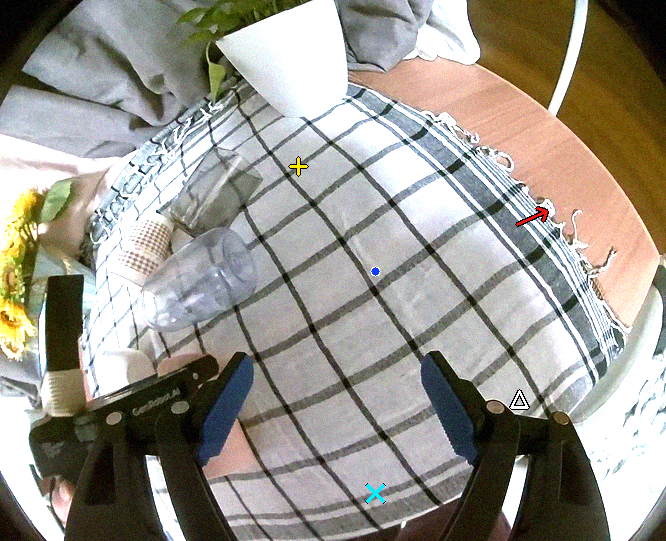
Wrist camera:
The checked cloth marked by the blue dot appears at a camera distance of 208 millimeters.
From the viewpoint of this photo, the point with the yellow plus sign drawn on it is 257 millimeters away.
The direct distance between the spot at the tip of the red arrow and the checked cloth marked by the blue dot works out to 180 millimeters.
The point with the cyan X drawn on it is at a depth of 163 millimeters.
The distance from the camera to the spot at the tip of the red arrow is 174 millimeters.
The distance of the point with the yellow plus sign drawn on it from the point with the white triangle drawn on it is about 309 millimeters.
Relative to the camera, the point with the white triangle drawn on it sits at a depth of 151 millimeters.
